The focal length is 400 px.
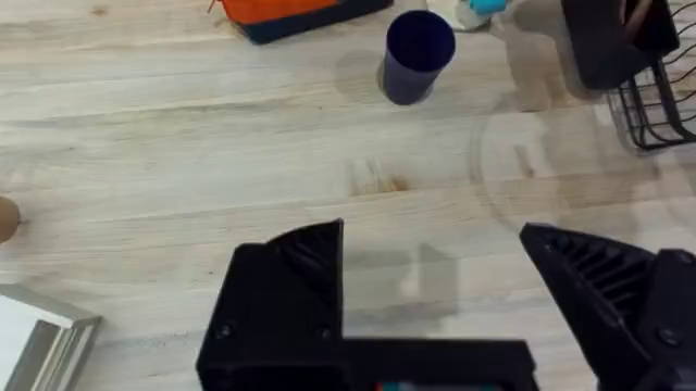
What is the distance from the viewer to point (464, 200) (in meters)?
0.502

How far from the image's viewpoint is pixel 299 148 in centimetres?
50.5

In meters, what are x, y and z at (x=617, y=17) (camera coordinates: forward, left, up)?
(0.423, -0.291, 0.194)

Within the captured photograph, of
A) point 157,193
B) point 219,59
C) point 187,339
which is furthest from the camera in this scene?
point 219,59

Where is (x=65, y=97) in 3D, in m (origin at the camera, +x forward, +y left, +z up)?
(0.504, 0.355, 0.130)

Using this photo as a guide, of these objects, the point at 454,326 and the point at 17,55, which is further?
the point at 17,55

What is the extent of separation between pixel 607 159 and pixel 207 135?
521 mm

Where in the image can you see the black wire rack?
(653, 120)

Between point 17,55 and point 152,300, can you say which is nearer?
point 152,300

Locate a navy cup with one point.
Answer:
(417, 54)

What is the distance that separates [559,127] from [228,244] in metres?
0.453

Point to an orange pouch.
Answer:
[294,11]

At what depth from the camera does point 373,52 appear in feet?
1.758

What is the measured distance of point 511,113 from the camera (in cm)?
52.7

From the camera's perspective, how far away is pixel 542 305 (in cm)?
48.1

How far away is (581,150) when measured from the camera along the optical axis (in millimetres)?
522

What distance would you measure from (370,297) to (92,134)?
40.0 centimetres

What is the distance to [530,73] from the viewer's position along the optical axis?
0.540 m

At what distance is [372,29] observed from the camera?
21.35 inches

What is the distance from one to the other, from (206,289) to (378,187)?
0.793ft
